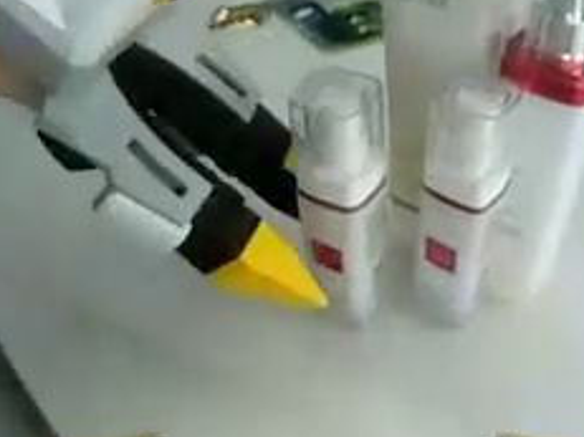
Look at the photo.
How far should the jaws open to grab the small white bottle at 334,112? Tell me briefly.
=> Edge to edge, the small white bottle at 334,112 spans 3.2 centimeters.
